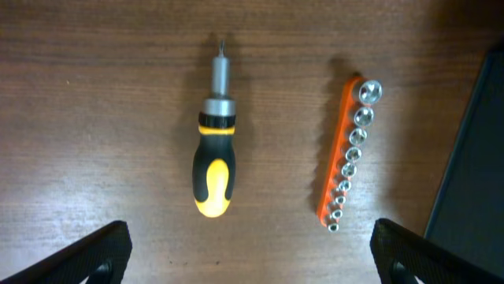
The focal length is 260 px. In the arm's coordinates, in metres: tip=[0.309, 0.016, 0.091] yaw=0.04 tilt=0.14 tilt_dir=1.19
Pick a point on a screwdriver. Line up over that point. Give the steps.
Screwdriver: at (214, 156)
Spot straight below the gripper: (243, 142)
Gap right in the image ≈ -0.019 m
Gap up in the image ≈ 0.001 m
Image right, in the arm's axes = (cos(yaw), sin(yaw)) = (cos(0.04), sin(0.04)) = (0.999, 0.040)
Image up, in the arm's axes = (-sin(yaw), cos(yaw)) = (-0.040, 0.999)
Move = gap right × image right + gap up × image up = -0.019 × (0.999, 0.040) + 0.001 × (-0.040, 0.999) = (-0.019, 0.000) m
Goal = tip + move = (0.309, 0.016) + (-0.019, 0.000) = (0.290, 0.016) m
Length of the move = √((-0.019)² + 0.000²) = 0.019 m
Lined up already (within 0.02 m)? 0.019 < 0.02, so yes
